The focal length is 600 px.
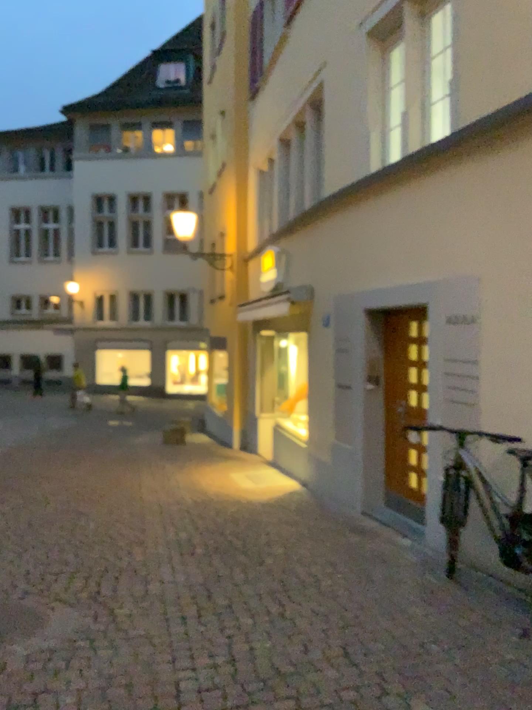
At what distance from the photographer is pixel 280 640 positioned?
10.5 feet

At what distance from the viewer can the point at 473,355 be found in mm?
4441

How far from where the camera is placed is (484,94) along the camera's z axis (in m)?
4.27

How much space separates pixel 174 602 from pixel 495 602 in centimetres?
200

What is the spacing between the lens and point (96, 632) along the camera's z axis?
328 centimetres

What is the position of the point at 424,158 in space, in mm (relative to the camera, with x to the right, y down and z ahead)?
(1329, -1579, 4973)

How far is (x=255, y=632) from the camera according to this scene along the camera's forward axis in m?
3.32

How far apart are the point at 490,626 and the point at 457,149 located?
3342 mm

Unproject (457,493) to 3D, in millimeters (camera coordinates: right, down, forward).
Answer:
(1322, 1005, 4090)

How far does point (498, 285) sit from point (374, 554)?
2.25 meters

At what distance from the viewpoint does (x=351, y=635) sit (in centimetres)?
326

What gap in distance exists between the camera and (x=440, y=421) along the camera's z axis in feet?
15.6

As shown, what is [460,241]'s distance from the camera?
178 inches

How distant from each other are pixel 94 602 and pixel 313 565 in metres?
1.59

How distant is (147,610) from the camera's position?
3.62 metres

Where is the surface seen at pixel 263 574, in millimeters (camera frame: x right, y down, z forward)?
(-12, 1623, 4262)
